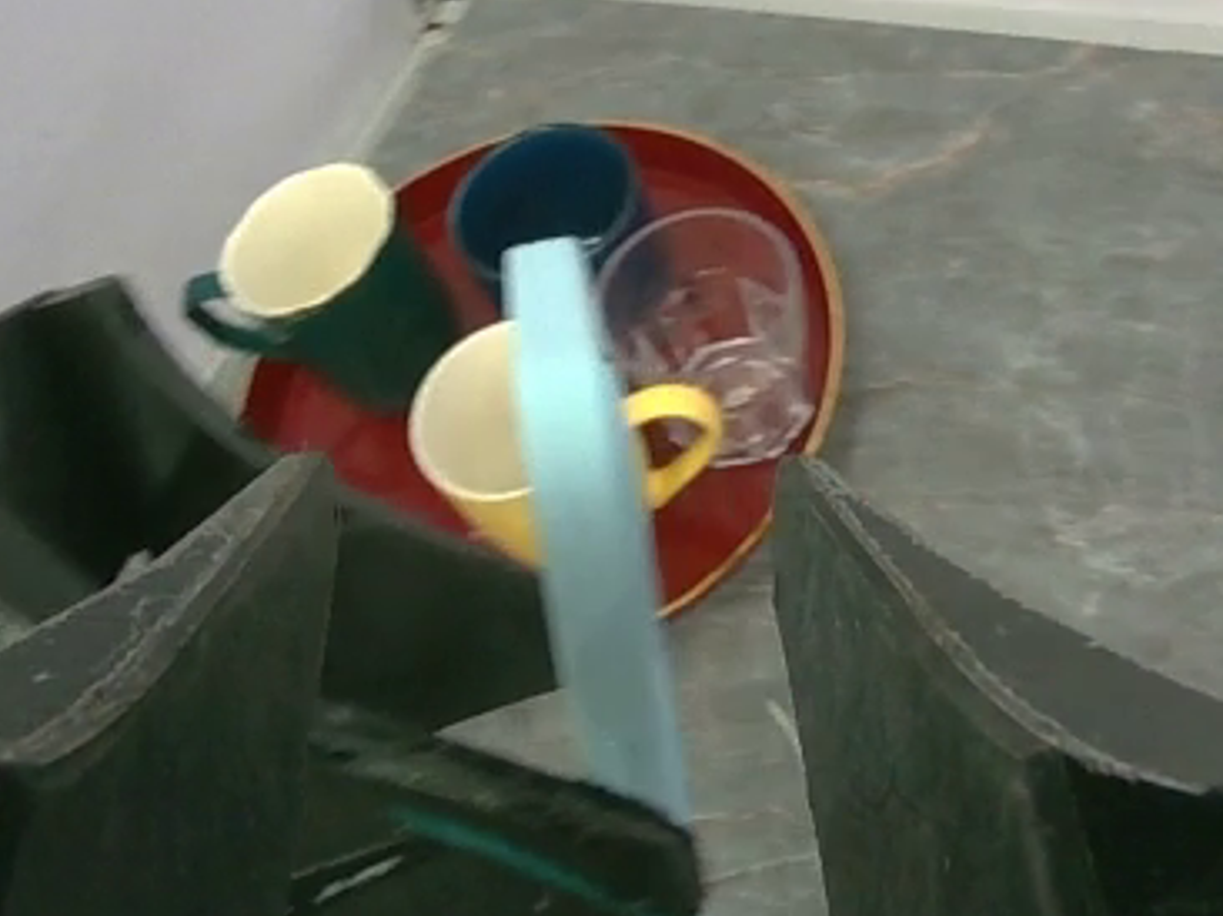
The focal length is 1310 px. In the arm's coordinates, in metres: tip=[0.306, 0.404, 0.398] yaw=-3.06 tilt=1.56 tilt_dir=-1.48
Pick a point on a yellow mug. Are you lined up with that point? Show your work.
Yellow mug: pixel (479, 449)
Where the gripper would land if lowered vertically: (581, 533)
Gap right in the picture ≈ -0.124 m
Gap up in the picture ≈ 0.198 m
Picture right, in the arm's axes = (cos(yaw), sin(yaw)) = (cos(-3.06), sin(-3.06)) = (-0.997, -0.082)
Picture up, in the arm's axes = (-sin(yaw), cos(yaw)) = (0.082, -0.997)
Move = gap right × picture right + gap up × picture up = -0.124 × (-0.997, -0.082) + 0.198 × (0.082, -0.997) = (0.140, -0.187) m
Target = tip + move = (0.306, 0.404) + (0.140, -0.187) = (0.446, 0.217) m
Distance to move = √(0.140² + (-0.187)²) = 0.234 m
Lined up (within 0.02 m)? 0.234 ≥ 0.02, so no
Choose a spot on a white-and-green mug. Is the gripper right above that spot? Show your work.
White-and-green mug: pixel (312, 255)
Where the gripper would land if lowered vertically: (581, 533)
Gap right in the picture ≈ -0.202 m
Gap up in the picture ≈ 0.307 m
Picture right, in the arm's axes = (cos(yaw), sin(yaw)) = (cos(-3.06), sin(-3.06)) = (-0.997, -0.082)
Picture up, in the arm's axes = (-sin(yaw), cos(yaw)) = (0.082, -0.997)
Move = gap right × picture right + gap up × picture up = -0.202 × (-0.997, -0.082) + 0.307 × (0.082, -0.997) = (0.227, -0.290) m
Target = tip + move = (0.306, 0.404) + (0.227, -0.290) = (0.533, 0.114) m
Distance to move = √(0.227² + (-0.290)²) = 0.368 m
Lined up (within 0.02 m)? 0.368 ≥ 0.02, so no
